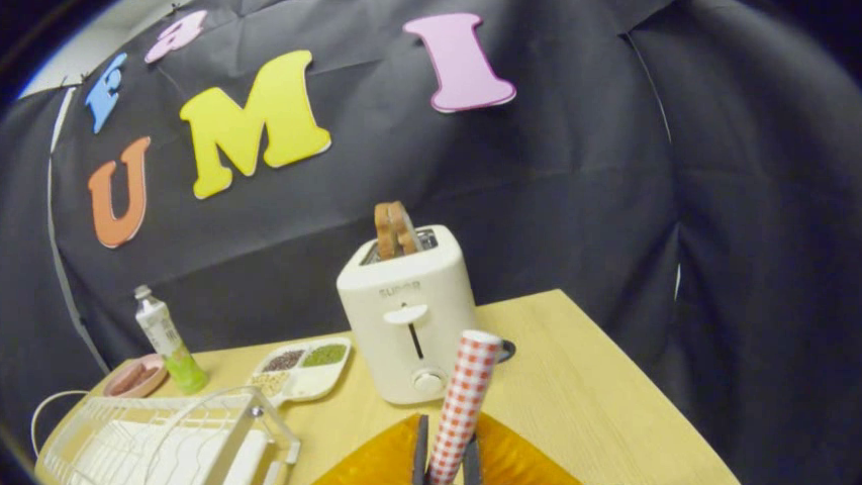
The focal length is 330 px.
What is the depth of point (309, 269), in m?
0.58
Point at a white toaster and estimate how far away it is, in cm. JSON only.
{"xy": [404, 294], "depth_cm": 25.9}
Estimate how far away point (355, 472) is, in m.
0.09
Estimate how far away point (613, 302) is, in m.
0.64
